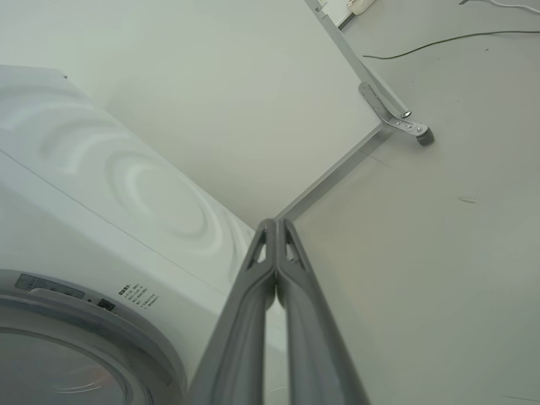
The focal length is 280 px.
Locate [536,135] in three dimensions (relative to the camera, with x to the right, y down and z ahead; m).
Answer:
(0.573, -0.144, 0.580)

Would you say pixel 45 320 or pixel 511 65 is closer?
pixel 45 320

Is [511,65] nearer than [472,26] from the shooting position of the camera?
Yes

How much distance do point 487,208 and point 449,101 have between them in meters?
0.464

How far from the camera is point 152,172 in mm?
572

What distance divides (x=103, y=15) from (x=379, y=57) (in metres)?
1.381

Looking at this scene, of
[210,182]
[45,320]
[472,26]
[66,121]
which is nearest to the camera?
[45,320]

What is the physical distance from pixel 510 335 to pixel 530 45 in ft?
2.726

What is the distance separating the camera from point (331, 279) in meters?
0.741

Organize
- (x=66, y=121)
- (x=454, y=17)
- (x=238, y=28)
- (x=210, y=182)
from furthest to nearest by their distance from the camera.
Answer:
(x=454, y=17) > (x=210, y=182) > (x=238, y=28) > (x=66, y=121)

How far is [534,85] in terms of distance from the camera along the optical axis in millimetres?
662

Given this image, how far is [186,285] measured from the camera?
15.34 inches

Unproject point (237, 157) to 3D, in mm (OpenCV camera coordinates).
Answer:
(-106, -146, 892)

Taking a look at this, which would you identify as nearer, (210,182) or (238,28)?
(238,28)

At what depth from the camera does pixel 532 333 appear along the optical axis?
39.0 centimetres

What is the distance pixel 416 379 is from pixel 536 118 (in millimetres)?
620

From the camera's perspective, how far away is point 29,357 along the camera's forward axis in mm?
412

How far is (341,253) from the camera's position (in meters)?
0.773

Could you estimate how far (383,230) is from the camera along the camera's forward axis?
28.41 inches

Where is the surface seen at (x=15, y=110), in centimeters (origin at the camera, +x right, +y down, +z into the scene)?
(-36.2, -13.1, 37.1)

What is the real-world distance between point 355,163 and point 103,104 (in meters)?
0.835

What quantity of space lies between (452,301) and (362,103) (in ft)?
2.082

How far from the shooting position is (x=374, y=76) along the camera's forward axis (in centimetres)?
89.4
